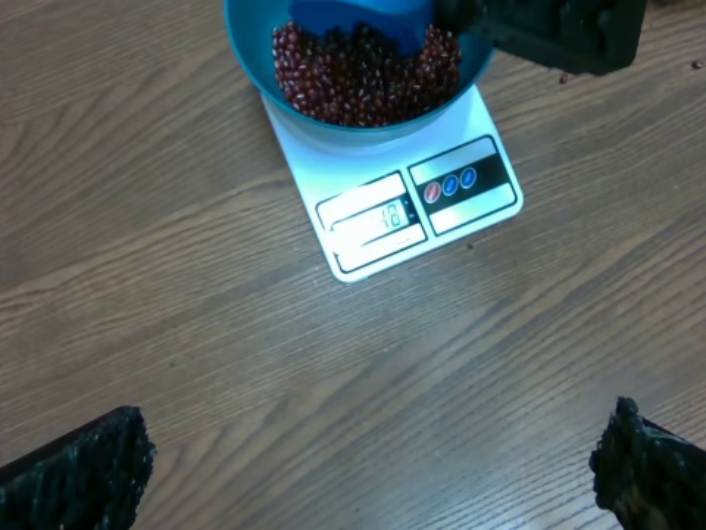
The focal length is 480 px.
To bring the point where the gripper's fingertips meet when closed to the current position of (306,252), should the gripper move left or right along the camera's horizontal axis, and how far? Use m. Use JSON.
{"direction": "left", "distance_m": 0.040}

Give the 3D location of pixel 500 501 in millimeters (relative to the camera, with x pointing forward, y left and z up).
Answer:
(338, -107, -171)

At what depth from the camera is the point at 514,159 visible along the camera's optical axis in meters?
0.369

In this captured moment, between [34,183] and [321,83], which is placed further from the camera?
[34,183]

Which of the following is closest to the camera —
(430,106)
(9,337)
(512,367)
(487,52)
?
(487,52)

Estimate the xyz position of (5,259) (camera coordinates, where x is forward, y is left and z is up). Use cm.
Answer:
(38.4, 26.8, 0.4)

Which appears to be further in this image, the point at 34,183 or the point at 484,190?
the point at 34,183

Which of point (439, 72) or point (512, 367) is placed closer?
point (439, 72)

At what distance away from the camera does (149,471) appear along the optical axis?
0.326 ft

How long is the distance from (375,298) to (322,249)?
2.16 inches

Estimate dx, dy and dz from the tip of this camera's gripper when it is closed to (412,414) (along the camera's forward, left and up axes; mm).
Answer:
(255, -39, -76)

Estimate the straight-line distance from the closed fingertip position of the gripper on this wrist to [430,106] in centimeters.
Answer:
26.7

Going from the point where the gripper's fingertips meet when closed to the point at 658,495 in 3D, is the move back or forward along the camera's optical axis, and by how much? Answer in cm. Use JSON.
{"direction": "back", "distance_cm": 1.7}

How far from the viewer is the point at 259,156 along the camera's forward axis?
1.253ft

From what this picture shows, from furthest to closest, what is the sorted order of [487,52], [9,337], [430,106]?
1. [9,337]
2. [430,106]
3. [487,52]

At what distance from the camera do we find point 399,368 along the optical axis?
1.162ft

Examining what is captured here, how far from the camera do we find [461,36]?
1.071 ft

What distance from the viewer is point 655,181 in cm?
35.9

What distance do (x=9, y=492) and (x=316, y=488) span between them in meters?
0.311

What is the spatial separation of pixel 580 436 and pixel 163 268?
33.7cm

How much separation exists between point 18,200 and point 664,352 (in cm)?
51.2

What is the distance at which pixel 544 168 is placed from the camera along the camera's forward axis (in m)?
0.366

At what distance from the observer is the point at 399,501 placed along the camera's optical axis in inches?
13.48

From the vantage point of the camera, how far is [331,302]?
364 millimetres

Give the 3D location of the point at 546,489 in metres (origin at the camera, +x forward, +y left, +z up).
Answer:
(0.337, -0.141, -0.163)

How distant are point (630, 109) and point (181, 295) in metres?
0.382

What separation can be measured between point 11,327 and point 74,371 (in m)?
0.061
